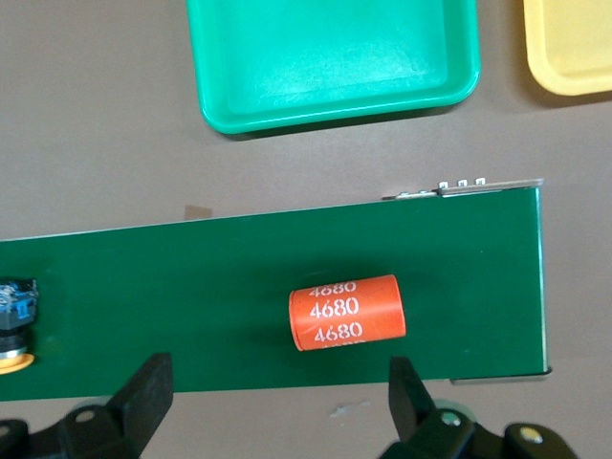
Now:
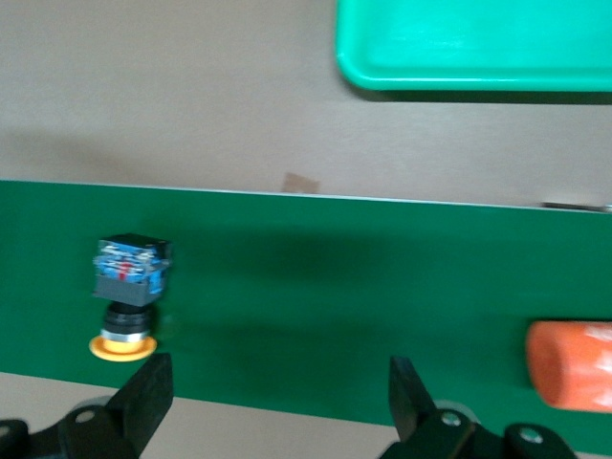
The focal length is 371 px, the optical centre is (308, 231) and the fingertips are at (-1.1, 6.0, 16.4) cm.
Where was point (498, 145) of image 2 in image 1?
[339, 159]
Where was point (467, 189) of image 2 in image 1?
[323, 196]
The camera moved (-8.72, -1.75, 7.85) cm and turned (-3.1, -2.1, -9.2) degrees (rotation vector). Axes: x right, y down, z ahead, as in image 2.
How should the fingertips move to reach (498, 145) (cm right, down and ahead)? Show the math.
Match in image 1: (339, 159)
Lens distortion: small
With the camera's turn undone = (339, 159) rotated by (3.1, 2.1, 9.2) degrees = (366, 145)
Disparity in x = 366 - 498 = -132 px
Pixels from centre = 366 - 308 = 58 px
Depth = (focal length * move right - pixels from centre * move ahead) / disparity = (371 * (-8.72) - 58 * 7.85) / (-132) = (-3235.12 - 455.3) / (-132) = -3690.42 / (-132) = 28.0 cm
Right of the camera ≈ 14.5 cm
Down from the camera ≈ -6.5 cm
Offset = (right, down, depth) - fingertips = (14.5, -6.5, 28.0) - (-1.1, 6.0, 16.4) = (15.6, -12.5, 11.6) cm
Would closing now pinch that exact spot? no
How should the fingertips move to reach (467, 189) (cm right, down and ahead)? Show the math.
Match in image 1: (323, 196)
Lens distortion: small
With the camera's turn undone = (323, 196) rotated by (3.1, 2.1, 9.2) degrees = (344, 180)
Disparity in x = 344 - 467 = -123 px
Pixels from centre = 344 - 308 = 36 px
Depth = (focal length * move right - pixels from centre * move ahead) / disparity = (371 * (-8.72) - 36 * 7.85) / (-123) = (-3235.12 - 282.6) / (-123) = -3517.72 / (-123) = 28.6 cm
Right of the camera = (x - centre x) * depth / focal length = (467 - 308) * 28.6 / 371 = 12.3 cm
Down from the camera = (y - centre y) * depth / focal length = (189 - 231) * 28.6 / 371 = -3.2 cm
Offset = (right, down, depth) - fingertips = (12.3, -3.2, 28.6) - (-1.1, 6.0, 16.4) = (13.4, -9.2, 12.2) cm
Would closing now pinch that exact spot? no
